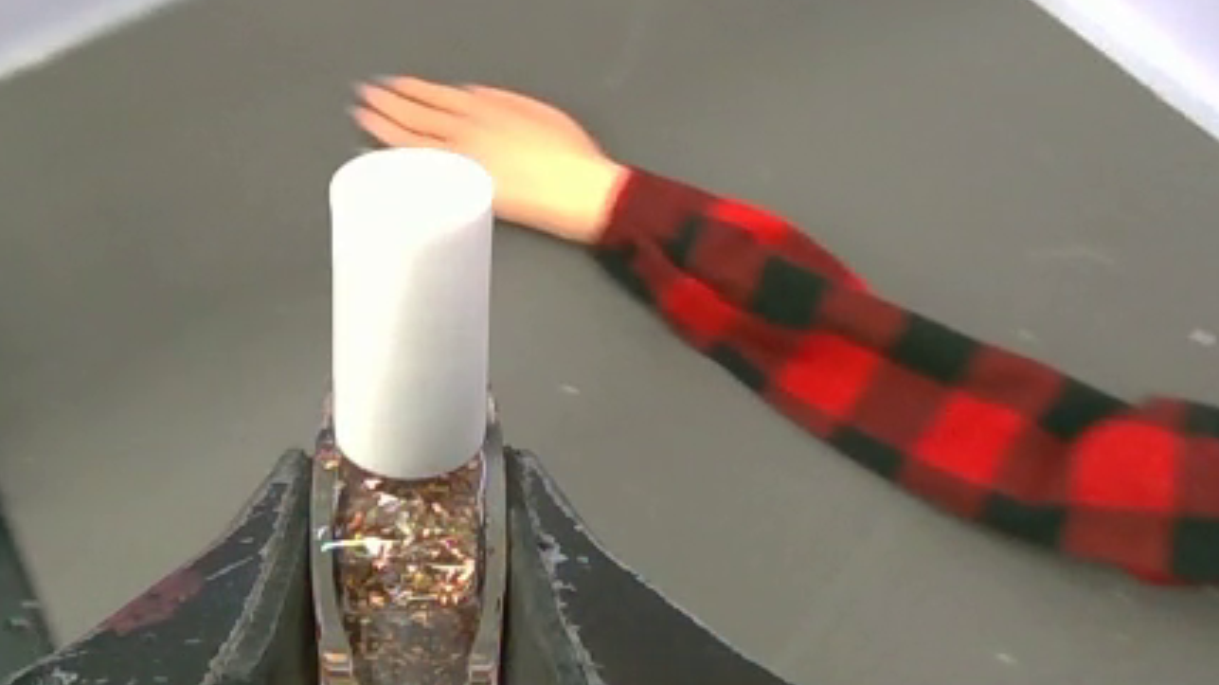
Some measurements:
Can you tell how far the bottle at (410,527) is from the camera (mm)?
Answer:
112 mm
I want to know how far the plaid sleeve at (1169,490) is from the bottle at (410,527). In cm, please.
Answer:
48.3 cm
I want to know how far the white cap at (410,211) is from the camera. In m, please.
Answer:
0.099 m
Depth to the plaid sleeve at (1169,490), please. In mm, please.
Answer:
474 mm
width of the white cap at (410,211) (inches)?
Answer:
0.6 in
